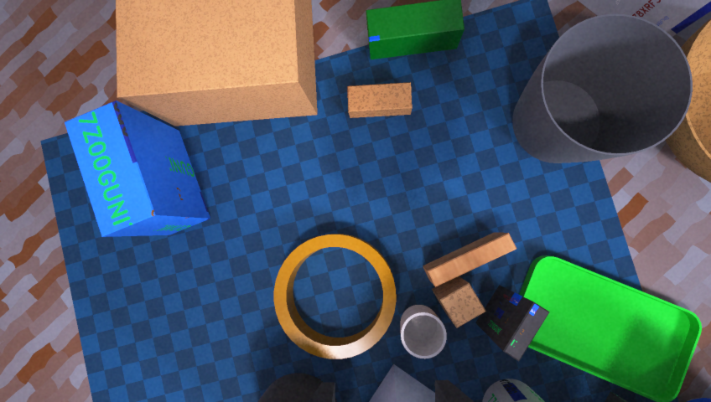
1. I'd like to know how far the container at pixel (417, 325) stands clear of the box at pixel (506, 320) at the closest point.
around 3 cm
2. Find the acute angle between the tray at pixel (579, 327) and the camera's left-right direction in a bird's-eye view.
around 22°
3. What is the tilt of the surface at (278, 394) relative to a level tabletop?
around 90°
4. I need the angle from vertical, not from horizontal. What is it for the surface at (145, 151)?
around 0°
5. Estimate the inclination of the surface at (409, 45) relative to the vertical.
around 0°
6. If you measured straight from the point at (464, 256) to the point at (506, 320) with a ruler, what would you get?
around 5 cm
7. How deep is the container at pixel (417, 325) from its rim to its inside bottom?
around 3 cm
